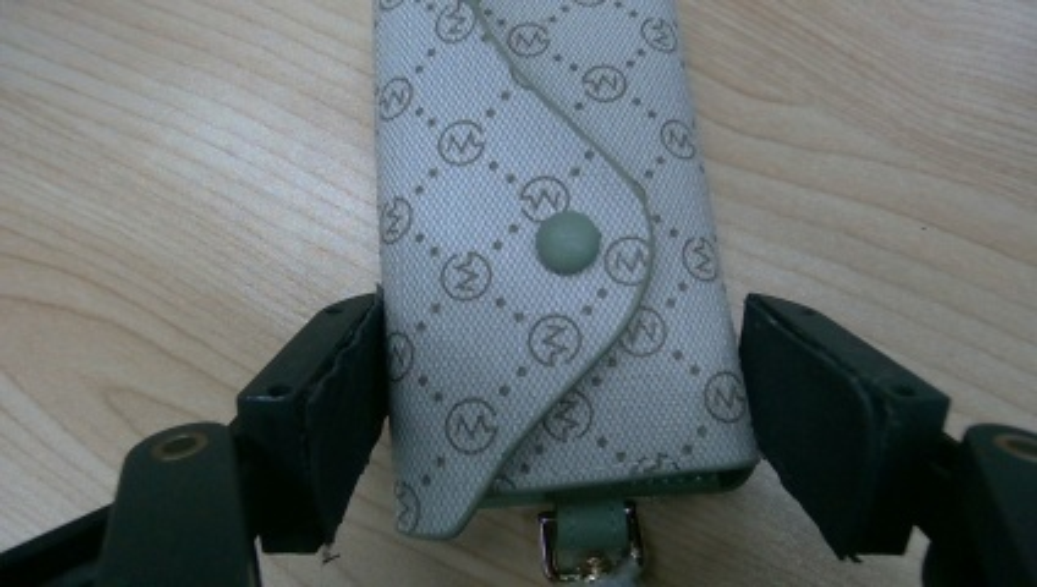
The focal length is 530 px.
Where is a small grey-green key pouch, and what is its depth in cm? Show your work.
Position in the image: (551, 245)
Endpoints: (385, 270), (715, 252)
Apparent size = √((715 - 385)² + (270 - 252)²) = 330 px
Physical size ≈ 5.4 cm
Distance from the camera = focal length · physical size / apparent size = 530 · 5.4 / 330 = 8.7 cm
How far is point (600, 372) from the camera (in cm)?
7.9
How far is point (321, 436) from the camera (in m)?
0.065
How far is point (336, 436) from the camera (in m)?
0.070
